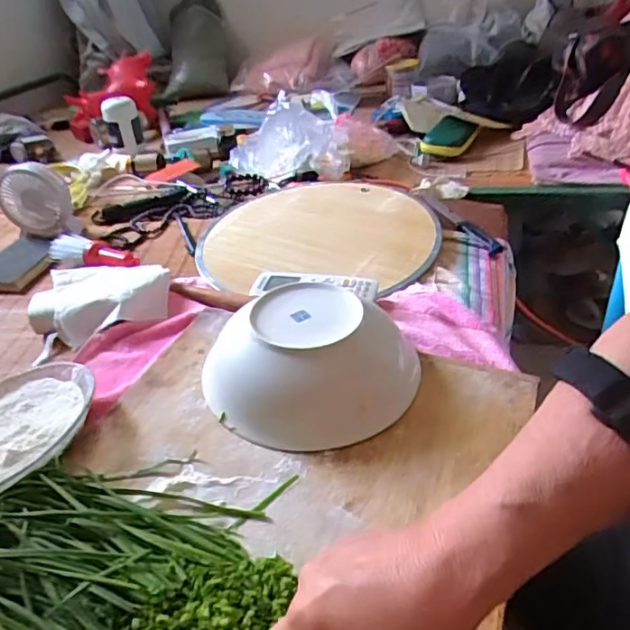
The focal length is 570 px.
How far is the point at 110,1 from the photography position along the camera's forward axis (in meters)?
1.530

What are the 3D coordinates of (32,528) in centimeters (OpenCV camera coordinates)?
(-20.4, 15.4, 41.0)

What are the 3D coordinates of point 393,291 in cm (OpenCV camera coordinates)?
(9.7, -2.9, 69.5)

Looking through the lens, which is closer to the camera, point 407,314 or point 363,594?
point 363,594

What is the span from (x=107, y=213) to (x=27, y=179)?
0.127 meters

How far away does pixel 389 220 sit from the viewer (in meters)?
0.819

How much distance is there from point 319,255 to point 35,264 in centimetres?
42.2

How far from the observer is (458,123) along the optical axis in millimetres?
1287

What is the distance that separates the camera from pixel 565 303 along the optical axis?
4.277 feet

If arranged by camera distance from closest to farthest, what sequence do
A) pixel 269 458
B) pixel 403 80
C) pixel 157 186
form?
pixel 269 458 → pixel 157 186 → pixel 403 80

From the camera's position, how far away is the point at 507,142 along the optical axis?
1.251 metres

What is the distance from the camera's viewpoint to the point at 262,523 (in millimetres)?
434

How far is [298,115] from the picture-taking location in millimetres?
981

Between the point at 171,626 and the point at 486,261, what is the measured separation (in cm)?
60.5

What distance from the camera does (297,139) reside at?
0.998 m

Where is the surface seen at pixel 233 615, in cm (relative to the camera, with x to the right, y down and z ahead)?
(-5.1, 18.8, 35.6)

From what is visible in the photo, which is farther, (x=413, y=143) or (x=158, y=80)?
(x=158, y=80)

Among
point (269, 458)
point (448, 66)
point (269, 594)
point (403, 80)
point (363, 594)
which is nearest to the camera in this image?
point (363, 594)

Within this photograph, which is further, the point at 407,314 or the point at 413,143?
the point at 413,143

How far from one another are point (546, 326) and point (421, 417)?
0.890 metres

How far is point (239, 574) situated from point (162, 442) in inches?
6.15

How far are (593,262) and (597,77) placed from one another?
40.5 centimetres

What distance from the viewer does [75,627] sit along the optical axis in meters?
0.354
